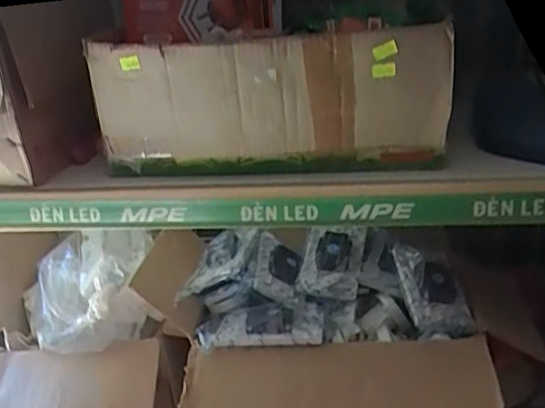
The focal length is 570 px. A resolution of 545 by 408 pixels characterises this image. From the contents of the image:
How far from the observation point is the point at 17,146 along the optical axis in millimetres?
610

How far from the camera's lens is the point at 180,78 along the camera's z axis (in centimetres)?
55.3

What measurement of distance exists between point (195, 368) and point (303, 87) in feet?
1.036

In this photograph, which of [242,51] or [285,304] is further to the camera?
[285,304]

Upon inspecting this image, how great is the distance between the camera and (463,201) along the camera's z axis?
56.9cm

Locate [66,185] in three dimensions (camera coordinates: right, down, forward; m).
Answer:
(-0.220, -0.020, 0.605)

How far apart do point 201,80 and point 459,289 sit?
380 mm

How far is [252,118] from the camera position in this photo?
58.8cm

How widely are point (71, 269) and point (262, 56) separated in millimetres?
506

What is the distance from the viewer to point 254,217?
59.2 cm

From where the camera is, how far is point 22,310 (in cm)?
93.2

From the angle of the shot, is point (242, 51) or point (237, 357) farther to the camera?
point (237, 357)

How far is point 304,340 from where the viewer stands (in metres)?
0.618

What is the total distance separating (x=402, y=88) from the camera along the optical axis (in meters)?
0.560

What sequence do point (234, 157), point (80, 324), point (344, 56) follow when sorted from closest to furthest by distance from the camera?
point (344, 56) < point (234, 157) < point (80, 324)

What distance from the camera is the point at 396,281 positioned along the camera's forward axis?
0.687 m

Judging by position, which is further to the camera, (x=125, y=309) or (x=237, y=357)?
(x=125, y=309)

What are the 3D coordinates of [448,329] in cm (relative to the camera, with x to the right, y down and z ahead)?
(19.1, 13.6, 61.5)

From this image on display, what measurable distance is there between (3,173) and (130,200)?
145 mm

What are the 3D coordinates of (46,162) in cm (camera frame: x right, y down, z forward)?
(-27.3, -5.0, 68.5)

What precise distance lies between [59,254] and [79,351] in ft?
0.562

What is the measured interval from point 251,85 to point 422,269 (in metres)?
0.299

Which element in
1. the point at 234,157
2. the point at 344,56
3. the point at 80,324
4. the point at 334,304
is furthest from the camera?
the point at 80,324
